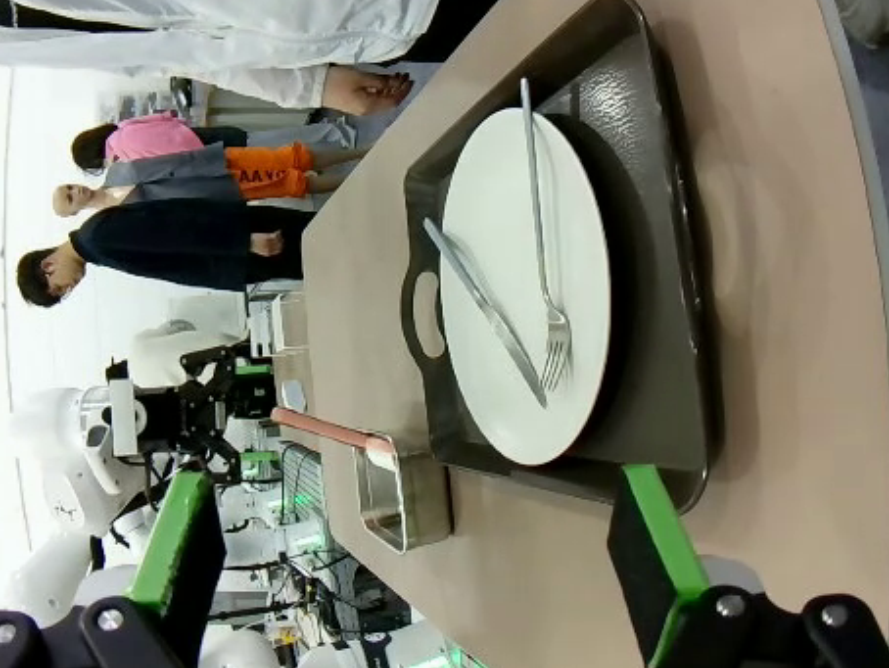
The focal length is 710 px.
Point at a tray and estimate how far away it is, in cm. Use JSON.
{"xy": [598, 77], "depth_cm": 43.0}
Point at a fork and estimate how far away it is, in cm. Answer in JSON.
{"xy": [559, 326], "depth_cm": 47.0}
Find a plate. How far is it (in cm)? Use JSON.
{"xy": [486, 224], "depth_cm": 55.8}
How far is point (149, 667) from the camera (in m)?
0.089
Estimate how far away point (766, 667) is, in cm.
9.5
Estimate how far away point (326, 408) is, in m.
1.250
